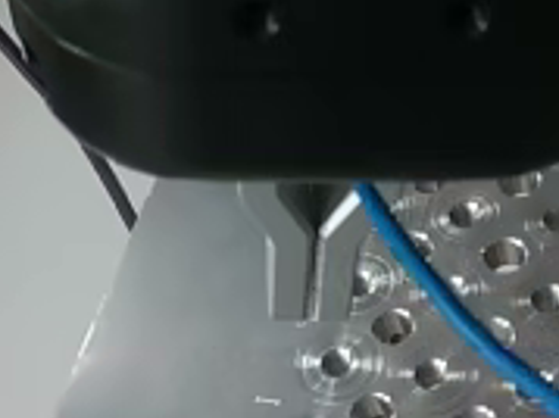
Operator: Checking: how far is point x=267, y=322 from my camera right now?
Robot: 21.0 centimeters
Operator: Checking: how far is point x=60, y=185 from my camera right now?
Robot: 123.6 centimeters
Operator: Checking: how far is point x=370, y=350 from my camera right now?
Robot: 19.9 centimeters
